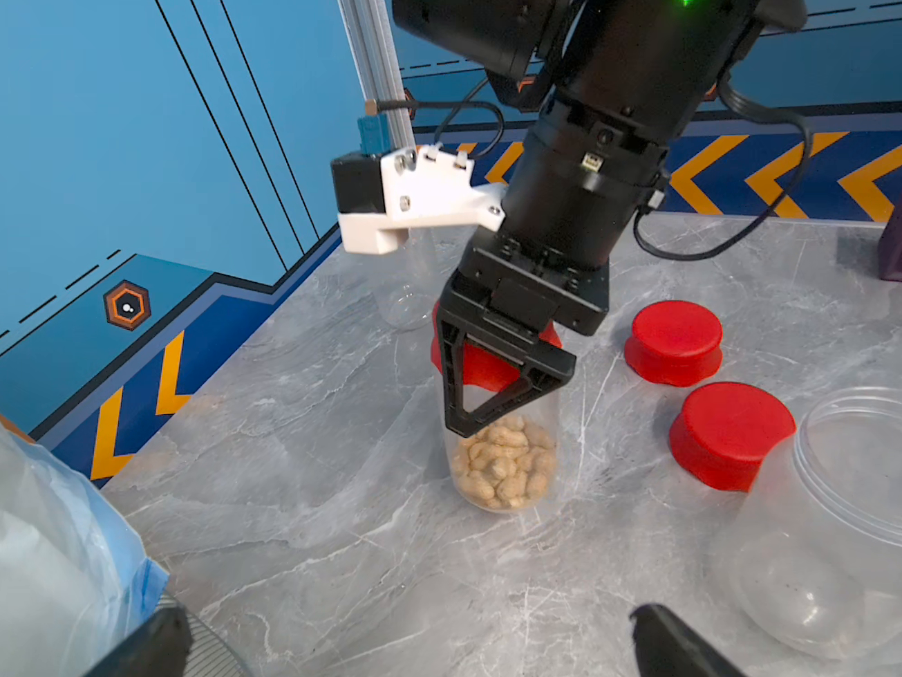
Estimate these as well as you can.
The gap from the gripper tips to the red lid seen at (x=730, y=425) is around 30.2 cm.
The sideways correction needed to align the end effector with the jar seen at (x=882, y=494) is 17.9 cm to the right.
